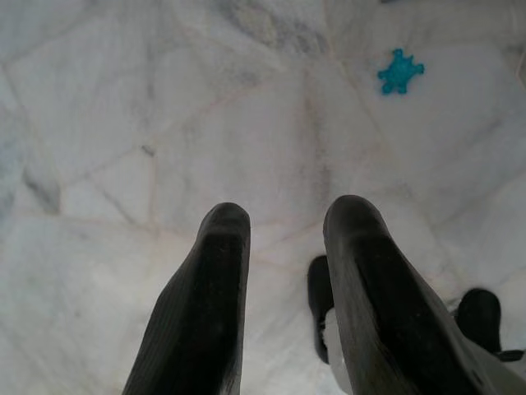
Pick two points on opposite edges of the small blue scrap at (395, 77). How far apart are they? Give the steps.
True span ~ 9.1 cm
Opposite edges: (383, 92), (413, 56)
Apparent span = sqrt((413 - 383)**2 + (92 - 56)**2) = 47 px
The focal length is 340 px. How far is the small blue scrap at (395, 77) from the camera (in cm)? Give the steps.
Distance = focal length * true span / apparent span = 340 * 9.1 / 47 = 65.8 cm
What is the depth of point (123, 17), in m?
0.718
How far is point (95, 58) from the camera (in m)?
0.715
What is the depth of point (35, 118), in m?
0.714
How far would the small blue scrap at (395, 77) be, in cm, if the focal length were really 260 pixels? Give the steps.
Distance = focal length * true span / apparent span = 260 * 9.1 / 47 = 50.3 cm
